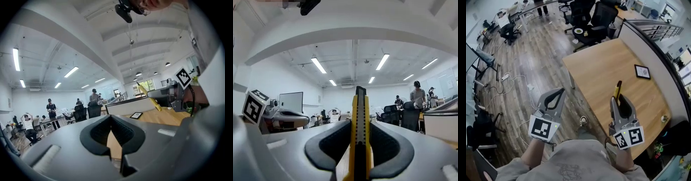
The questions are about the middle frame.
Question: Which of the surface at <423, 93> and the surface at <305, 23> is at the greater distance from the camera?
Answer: surface at <423, 93>

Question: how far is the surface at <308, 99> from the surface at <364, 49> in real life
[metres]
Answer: 4.47

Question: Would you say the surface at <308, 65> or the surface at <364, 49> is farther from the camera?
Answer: surface at <308, 65>

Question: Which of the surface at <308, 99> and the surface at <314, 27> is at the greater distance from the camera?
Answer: surface at <308, 99>

